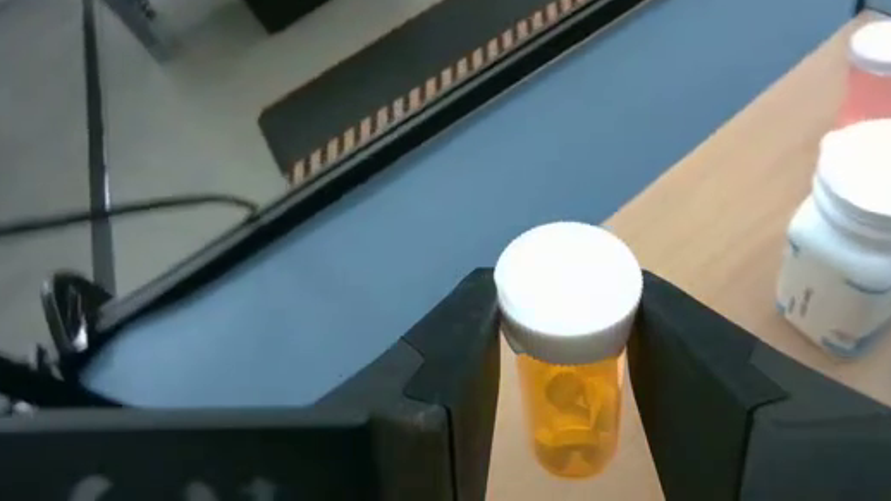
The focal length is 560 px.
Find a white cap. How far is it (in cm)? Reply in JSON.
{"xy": [566, 276], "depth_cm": 9.6}
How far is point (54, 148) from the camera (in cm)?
229.5
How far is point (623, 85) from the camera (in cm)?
40.8
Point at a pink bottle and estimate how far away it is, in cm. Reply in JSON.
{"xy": [888, 47], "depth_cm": 22.1}
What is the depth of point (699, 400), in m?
0.07
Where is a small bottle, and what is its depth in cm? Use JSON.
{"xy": [879, 216], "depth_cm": 15.8}
